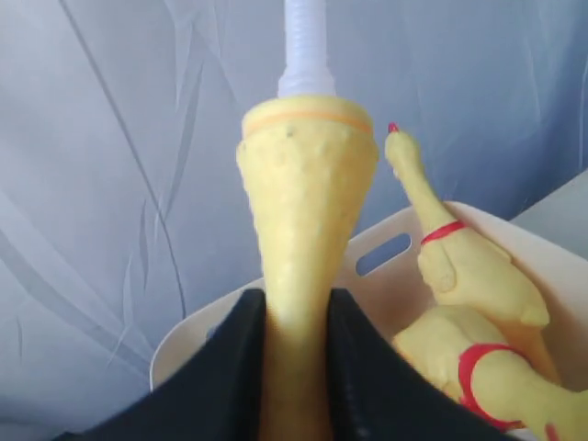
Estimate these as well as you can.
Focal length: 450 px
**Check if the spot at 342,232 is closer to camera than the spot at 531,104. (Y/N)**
Y.

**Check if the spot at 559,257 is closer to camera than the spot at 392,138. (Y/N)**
Y.

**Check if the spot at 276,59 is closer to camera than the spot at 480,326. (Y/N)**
N.

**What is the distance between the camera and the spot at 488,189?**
About 79.3cm.

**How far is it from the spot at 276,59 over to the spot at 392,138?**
About 16.7cm.

